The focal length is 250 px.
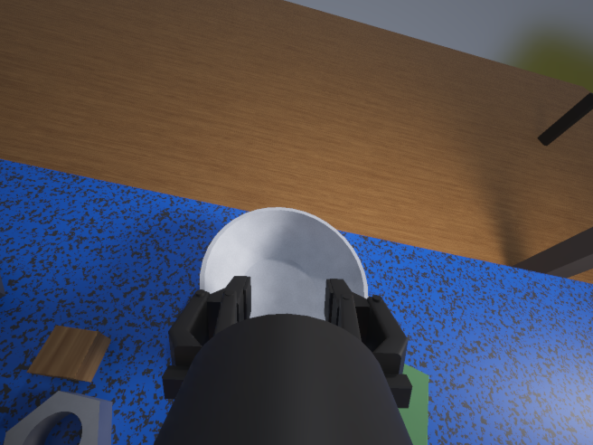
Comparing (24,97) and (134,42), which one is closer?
(24,97)

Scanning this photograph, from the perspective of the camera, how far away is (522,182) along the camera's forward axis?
1936 mm

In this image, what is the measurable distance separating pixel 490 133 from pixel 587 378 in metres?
2.711

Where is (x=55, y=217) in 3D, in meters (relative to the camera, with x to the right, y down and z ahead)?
(-0.203, -0.004, 0.203)

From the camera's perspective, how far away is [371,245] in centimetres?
26.6

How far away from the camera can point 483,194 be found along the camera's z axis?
67.94 inches

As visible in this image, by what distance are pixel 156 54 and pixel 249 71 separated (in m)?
0.703

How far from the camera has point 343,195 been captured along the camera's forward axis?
1.412 m

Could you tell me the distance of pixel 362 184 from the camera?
1502 millimetres

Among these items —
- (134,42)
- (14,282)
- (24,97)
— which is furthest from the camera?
(134,42)

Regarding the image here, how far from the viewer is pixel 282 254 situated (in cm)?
22.8

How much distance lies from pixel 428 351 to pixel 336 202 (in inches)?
46.46

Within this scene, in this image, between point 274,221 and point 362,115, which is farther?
point 362,115

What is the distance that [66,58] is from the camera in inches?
61.43

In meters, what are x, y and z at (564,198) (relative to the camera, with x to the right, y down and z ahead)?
(1.945, -0.178, 1.935)

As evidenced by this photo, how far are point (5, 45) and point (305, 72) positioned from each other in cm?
207.3

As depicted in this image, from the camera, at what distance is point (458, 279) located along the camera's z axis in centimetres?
26.7
